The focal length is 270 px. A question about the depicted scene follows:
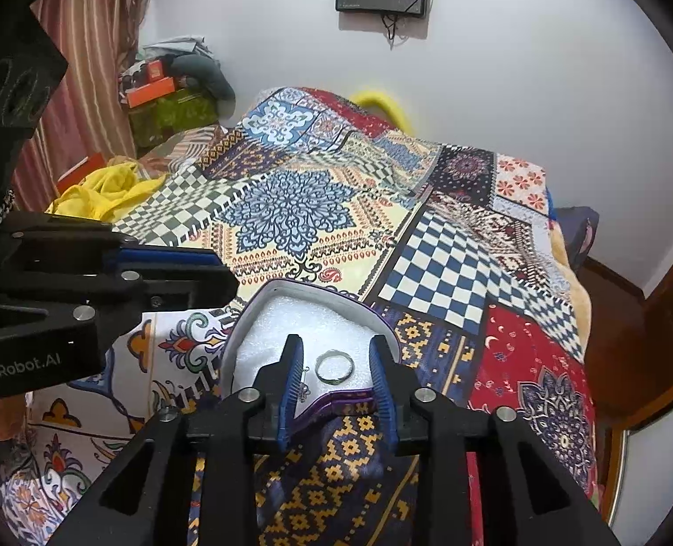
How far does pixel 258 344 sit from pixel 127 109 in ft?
6.055

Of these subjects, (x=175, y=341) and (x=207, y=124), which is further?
(x=207, y=124)

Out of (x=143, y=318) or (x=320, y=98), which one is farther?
(x=320, y=98)

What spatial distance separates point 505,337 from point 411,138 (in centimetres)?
59.0

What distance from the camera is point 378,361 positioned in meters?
0.098

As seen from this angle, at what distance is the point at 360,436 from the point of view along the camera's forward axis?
5.25 inches

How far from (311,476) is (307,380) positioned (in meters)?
0.056

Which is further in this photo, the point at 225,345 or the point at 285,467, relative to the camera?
the point at 225,345

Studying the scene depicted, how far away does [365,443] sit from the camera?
0.130 m

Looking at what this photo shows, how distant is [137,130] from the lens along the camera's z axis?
1187 mm

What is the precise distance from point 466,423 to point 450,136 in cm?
134.0

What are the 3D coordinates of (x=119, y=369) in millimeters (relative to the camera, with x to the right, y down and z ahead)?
(-148, 66, 134)

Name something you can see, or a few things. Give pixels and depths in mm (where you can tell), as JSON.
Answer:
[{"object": "big patchwork blanket", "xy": [297, 215], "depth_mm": 251}, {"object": "small purple box", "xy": [341, 402], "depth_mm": 127}, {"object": "silver ring", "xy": [335, 367]}]

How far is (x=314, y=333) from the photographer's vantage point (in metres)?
0.161

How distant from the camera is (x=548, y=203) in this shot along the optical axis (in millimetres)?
434

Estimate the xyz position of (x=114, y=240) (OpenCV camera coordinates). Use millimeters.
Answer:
(-98, -15, 91)

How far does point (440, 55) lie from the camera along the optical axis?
0.831 m

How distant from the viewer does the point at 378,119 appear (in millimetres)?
647
